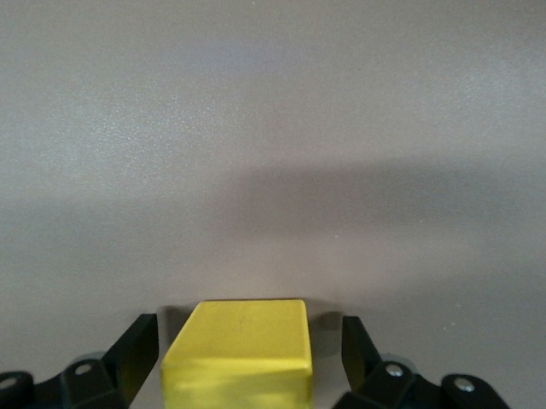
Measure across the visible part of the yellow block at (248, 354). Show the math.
Real size ~ 4.9 cm
Opposite edges: (165, 354), (310, 354)
Size in the image = 310 - 165 = 145 px
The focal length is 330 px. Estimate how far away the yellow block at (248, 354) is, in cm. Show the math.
Distance from the camera = focal length * real size / size in the image = 330 * 4.9 / 145 = 11.2 cm
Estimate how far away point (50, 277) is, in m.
0.154
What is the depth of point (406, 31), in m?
0.133
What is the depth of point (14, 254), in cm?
15.3
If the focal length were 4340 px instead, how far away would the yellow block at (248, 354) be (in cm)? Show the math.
Distance from the camera = focal length * real size / size in the image = 4340 * 4.9 / 145 = 146.7 cm
